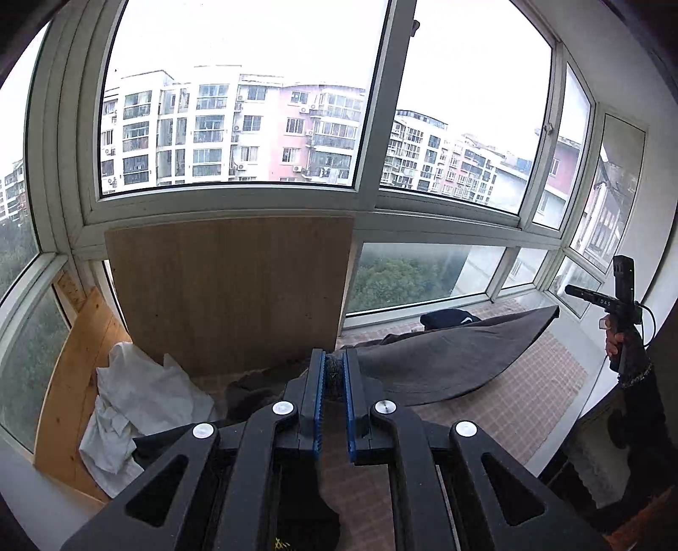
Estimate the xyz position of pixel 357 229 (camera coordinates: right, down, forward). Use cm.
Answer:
(5.3, -13.7, 62.4)

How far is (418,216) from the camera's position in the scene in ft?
2.196

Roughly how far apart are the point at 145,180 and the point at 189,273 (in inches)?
8.62

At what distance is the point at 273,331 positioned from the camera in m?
0.637

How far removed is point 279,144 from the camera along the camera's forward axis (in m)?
0.462

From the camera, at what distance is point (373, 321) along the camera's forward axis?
902 mm

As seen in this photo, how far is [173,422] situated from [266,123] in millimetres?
625

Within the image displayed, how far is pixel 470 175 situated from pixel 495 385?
2.365ft

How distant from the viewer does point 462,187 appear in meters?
0.748

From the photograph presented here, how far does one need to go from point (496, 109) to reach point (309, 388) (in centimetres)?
98.9

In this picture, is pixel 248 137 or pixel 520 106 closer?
pixel 248 137

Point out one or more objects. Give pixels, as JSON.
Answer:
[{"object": "dark grey cotton T-shirt", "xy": [458, 360]}]

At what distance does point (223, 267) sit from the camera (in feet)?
1.663

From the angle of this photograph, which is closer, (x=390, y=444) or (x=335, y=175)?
(x=390, y=444)

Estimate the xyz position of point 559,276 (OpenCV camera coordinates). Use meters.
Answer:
(1.662, -0.064, 1.397)

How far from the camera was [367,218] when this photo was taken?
0.615 m

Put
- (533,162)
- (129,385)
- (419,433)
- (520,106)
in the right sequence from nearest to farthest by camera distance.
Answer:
(419,433) < (129,385) < (520,106) < (533,162)

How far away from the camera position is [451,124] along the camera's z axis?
58.9cm
